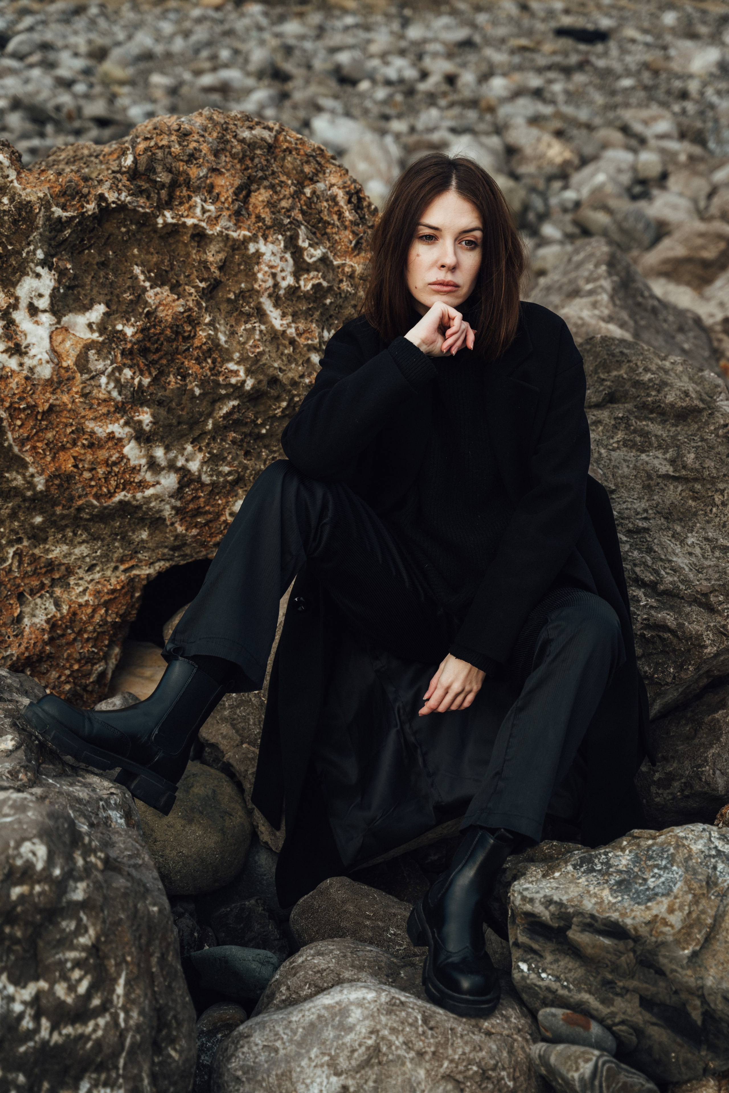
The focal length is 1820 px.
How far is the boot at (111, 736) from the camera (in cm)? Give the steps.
Endpoints: (24, 709), (175, 800)
Real span ≈ 25.8 cm
Span in pixels = sqrt((175 - 24)^2 + (800 - 709)^2) = 176 px
Distance from the camera = focal length * real span / span in pixels = 1820 * 25.8 / 176 = 266.8 cm
